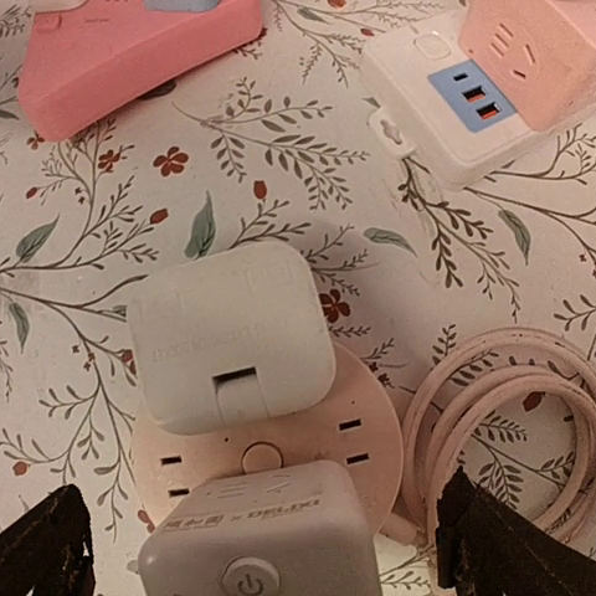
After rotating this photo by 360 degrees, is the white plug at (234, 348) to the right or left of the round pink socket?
left
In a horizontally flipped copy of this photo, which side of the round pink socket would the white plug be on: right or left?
right
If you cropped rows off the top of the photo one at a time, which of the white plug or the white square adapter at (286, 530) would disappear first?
the white plug
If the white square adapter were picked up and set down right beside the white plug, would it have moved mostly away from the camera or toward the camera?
away from the camera
